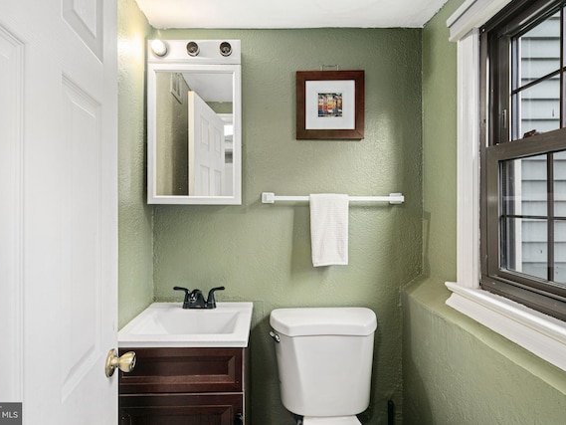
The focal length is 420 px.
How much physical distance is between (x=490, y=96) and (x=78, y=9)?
142 cm

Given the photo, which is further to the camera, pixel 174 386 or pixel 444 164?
pixel 444 164

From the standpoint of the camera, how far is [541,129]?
1340mm

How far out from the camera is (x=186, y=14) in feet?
6.32

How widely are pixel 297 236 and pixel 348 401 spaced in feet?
2.59

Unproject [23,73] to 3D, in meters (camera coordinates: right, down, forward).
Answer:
(-0.35, -0.19, 0.56)

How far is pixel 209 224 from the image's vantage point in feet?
6.90

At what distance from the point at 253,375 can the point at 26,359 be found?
1.70 metres

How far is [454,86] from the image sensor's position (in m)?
1.78

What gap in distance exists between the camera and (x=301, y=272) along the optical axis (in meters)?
2.13

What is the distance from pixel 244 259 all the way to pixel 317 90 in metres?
0.93

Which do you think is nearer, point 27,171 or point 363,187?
point 27,171

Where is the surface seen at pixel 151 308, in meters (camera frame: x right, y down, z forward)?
(-0.63, 0.45, 1.98)

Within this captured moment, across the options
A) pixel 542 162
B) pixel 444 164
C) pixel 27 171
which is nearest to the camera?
pixel 27 171

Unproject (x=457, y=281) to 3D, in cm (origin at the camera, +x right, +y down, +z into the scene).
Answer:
(71, 28, 172)

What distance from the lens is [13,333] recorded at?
21.1 inches

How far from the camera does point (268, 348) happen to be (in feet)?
6.97

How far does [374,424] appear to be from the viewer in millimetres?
2147

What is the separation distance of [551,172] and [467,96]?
50 centimetres

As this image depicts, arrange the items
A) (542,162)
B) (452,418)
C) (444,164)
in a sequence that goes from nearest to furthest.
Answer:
(542,162), (452,418), (444,164)

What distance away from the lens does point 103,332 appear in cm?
88

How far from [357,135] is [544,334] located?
1.24 metres

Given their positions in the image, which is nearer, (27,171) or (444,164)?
(27,171)
